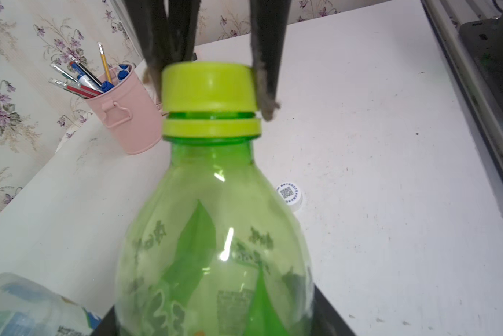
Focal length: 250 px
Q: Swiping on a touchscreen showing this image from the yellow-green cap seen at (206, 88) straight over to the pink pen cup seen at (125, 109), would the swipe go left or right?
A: left
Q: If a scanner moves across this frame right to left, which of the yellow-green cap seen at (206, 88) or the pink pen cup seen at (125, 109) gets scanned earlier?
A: the yellow-green cap
